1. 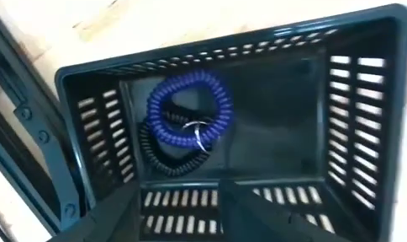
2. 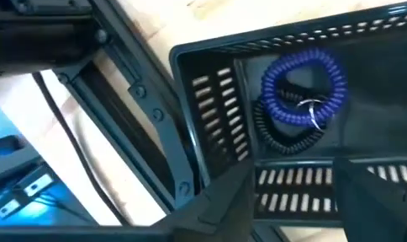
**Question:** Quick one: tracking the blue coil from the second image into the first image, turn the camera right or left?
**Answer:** left

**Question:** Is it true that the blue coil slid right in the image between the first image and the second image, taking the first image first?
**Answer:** yes

